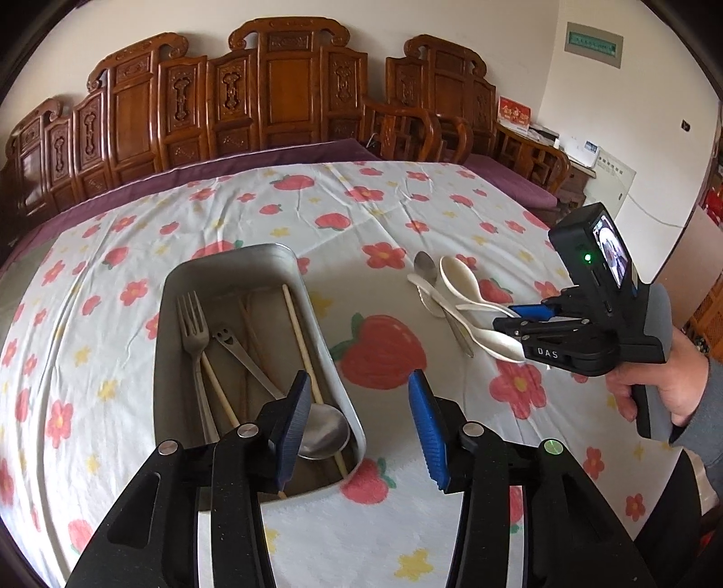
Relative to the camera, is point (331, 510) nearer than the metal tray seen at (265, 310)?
Yes
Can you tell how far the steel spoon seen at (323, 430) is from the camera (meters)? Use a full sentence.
From the viewpoint of this photo, the steel spoon seen at (323, 430) is 0.155 m away.
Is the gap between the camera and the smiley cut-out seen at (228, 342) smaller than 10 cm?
No
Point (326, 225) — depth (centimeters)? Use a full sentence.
Point (326, 225) has a depth from the camera of 37.6 cm.
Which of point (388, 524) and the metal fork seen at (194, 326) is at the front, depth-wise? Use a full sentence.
For point (388, 524) versus the metal fork seen at (194, 326), closer to the camera is point (388, 524).
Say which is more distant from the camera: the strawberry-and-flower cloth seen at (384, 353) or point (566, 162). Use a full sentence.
As for the strawberry-and-flower cloth seen at (384, 353) and point (566, 162), the farther away is point (566, 162).
